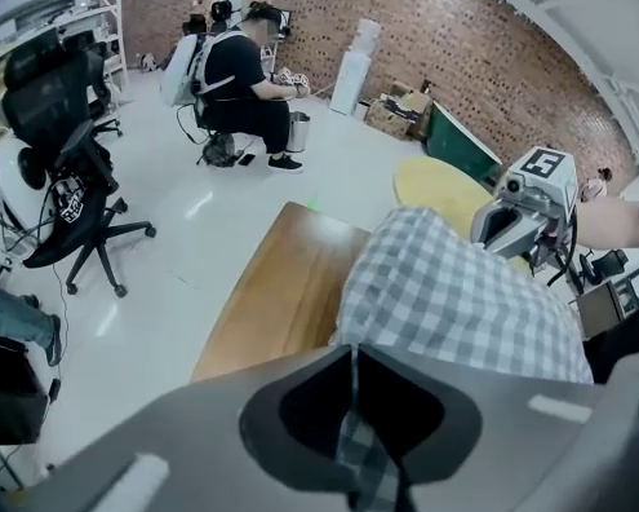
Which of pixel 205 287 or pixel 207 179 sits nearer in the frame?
pixel 205 287

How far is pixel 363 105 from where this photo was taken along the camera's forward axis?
2.195 meters

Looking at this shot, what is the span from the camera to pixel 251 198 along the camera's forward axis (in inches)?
50.53

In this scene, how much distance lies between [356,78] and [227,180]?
206.9 centimetres

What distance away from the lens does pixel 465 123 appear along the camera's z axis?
2.012 m

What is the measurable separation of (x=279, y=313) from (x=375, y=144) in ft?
7.906

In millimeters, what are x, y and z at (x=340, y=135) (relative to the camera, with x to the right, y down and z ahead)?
(196, -1356, 1980)

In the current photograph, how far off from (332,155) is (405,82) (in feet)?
5.884

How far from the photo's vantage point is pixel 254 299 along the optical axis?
28.4cm

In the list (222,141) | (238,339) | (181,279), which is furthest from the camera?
(222,141)

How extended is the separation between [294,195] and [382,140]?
167.1 cm

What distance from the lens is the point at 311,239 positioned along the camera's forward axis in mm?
356

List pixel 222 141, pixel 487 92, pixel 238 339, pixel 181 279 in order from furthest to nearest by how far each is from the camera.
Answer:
pixel 487 92
pixel 222 141
pixel 181 279
pixel 238 339

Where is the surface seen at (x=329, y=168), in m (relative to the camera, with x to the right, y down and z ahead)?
(0.075, -0.760, 1.621)

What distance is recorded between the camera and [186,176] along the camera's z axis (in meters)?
1.249

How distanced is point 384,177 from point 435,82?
182.3 centimetres

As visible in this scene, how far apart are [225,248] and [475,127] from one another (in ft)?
11.287

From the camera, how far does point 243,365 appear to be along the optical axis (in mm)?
235

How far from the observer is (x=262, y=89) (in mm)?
884

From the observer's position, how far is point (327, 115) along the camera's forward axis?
2.182 m

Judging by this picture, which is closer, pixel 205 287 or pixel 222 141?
pixel 205 287

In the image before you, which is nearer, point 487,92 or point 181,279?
point 181,279

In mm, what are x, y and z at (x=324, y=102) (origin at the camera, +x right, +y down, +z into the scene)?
(1, -2200, 2400)
